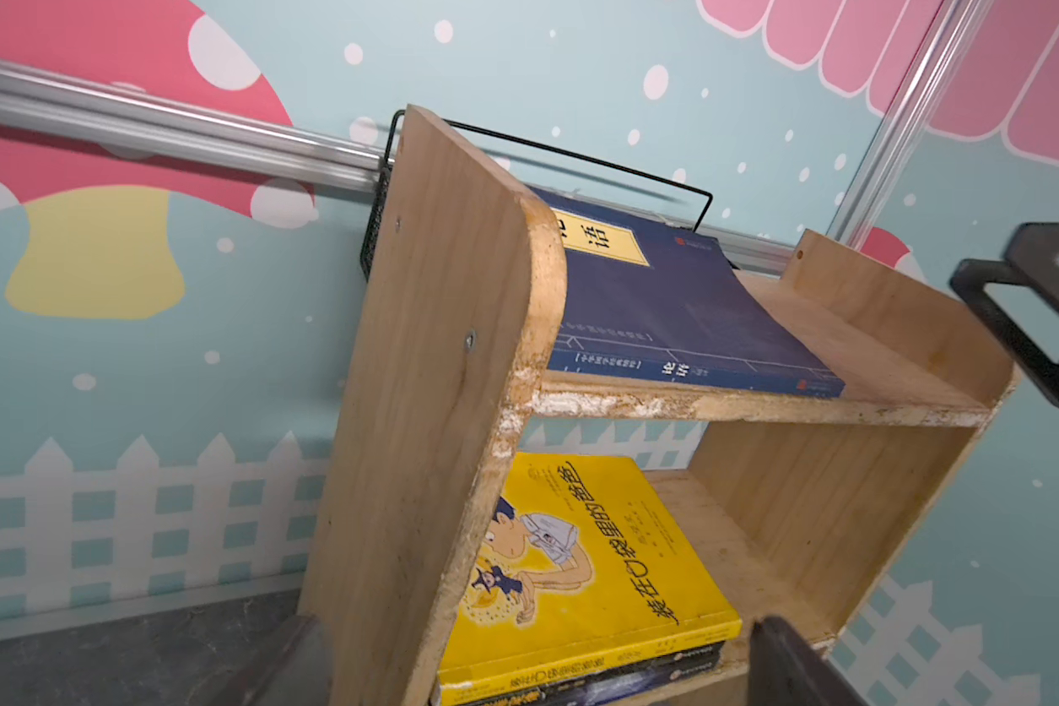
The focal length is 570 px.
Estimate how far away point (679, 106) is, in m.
0.610
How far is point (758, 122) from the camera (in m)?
0.671
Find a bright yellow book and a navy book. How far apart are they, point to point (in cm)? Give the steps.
Bright yellow book: pixel (593, 592), depth ≈ 34.4 cm
Navy book: pixel (661, 314), depth ≈ 26.0 cm
Offset across the image ≈ 15.8 cm
Depth offset = 34.4 - 26.0 = 8.4 cm
Distance = √(offset across the image² + depth offset²) = √(15.8² + 8.4²) = 17.9 cm
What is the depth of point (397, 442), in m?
0.293
